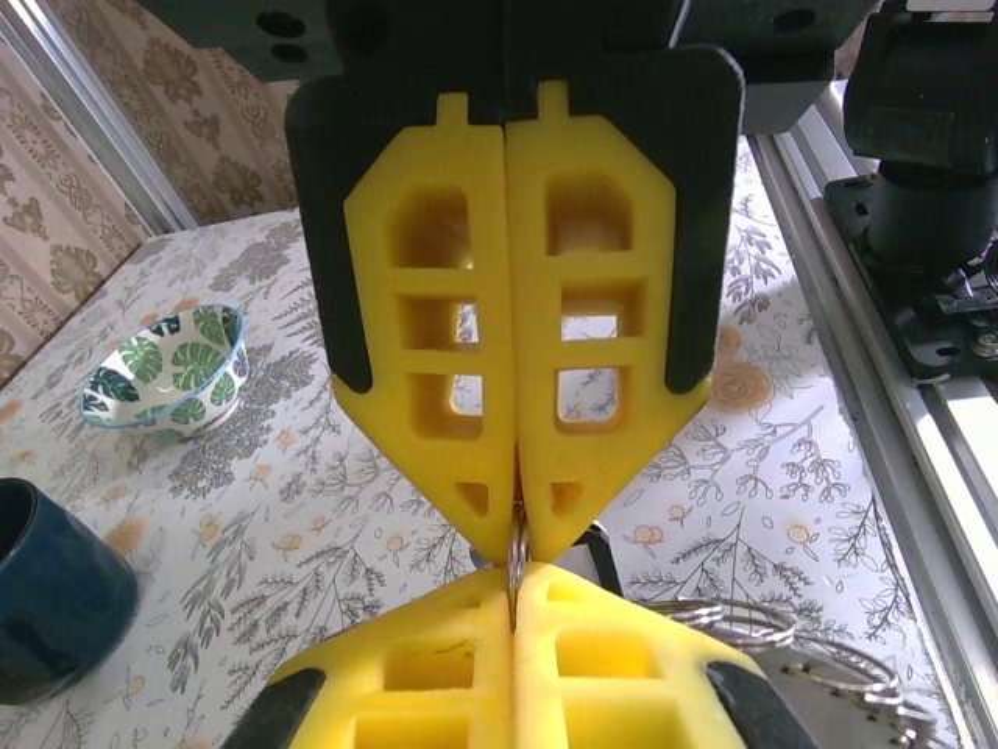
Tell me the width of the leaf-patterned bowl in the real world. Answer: About 11.4cm.
